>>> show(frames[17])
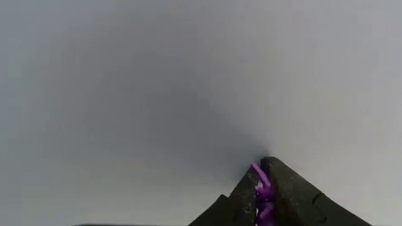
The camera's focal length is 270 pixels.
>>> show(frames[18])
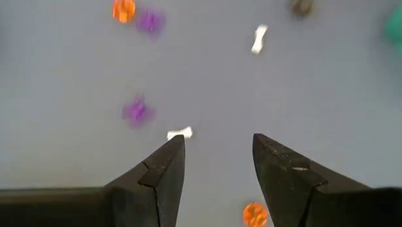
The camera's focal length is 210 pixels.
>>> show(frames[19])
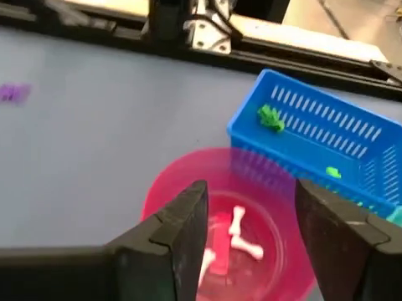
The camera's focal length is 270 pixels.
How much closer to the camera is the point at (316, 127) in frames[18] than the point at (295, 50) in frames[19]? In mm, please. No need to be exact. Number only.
194
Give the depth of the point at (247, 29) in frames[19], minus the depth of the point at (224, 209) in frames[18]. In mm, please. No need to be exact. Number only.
243
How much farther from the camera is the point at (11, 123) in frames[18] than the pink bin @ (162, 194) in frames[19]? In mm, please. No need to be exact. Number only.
31
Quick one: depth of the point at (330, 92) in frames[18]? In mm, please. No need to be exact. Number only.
218
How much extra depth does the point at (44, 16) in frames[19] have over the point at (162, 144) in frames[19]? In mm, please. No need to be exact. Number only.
87
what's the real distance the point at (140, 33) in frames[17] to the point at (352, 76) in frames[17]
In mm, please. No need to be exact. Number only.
81
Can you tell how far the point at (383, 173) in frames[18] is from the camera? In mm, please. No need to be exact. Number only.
216
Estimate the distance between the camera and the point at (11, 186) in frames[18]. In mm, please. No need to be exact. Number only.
222
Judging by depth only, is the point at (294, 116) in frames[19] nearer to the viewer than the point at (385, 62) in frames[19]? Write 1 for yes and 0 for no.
1
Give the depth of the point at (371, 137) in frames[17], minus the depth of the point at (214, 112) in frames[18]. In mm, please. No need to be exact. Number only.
-104
